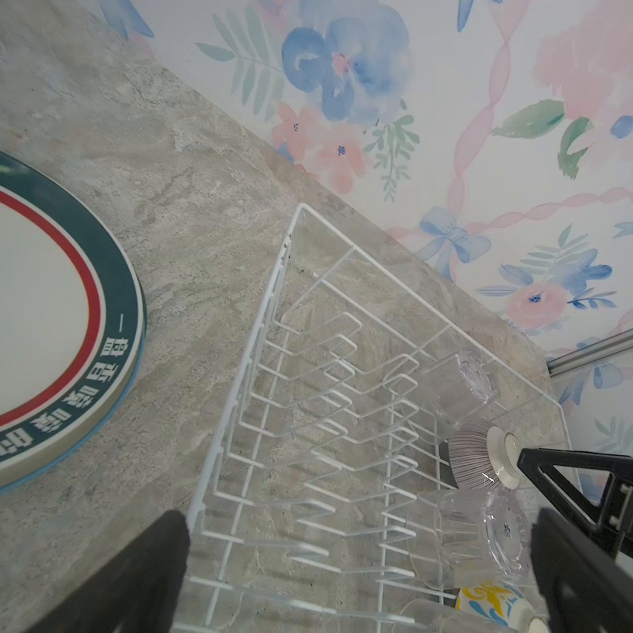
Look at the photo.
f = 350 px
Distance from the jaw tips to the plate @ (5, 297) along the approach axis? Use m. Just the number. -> 0.148
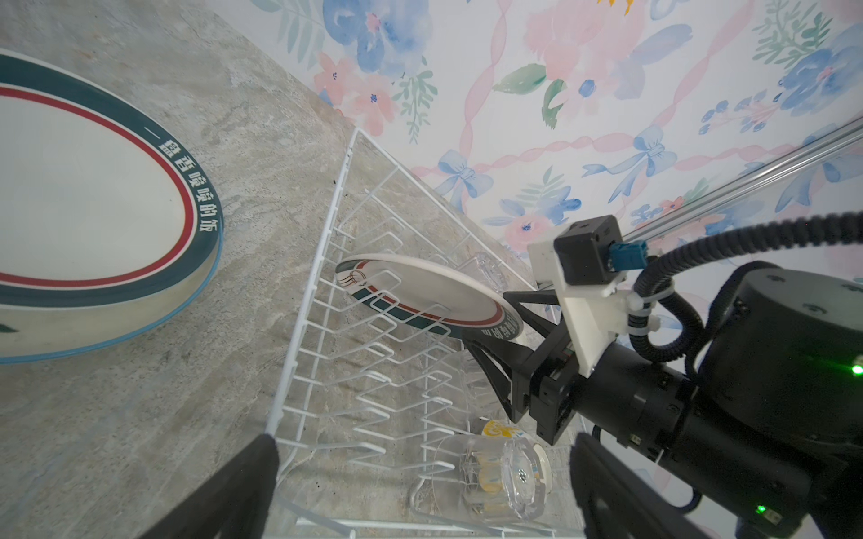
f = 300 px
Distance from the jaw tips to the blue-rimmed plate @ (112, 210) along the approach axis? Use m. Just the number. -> 0.161
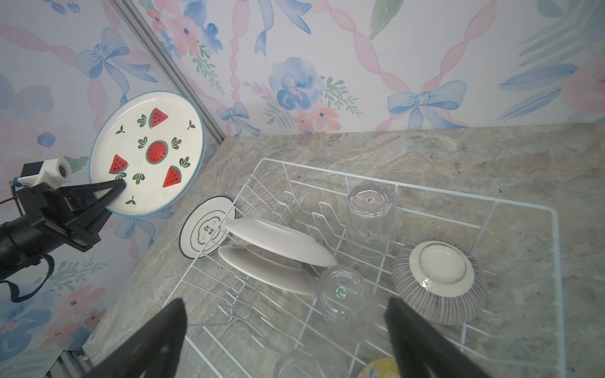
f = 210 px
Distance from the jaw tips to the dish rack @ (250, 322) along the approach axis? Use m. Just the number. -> 0.193
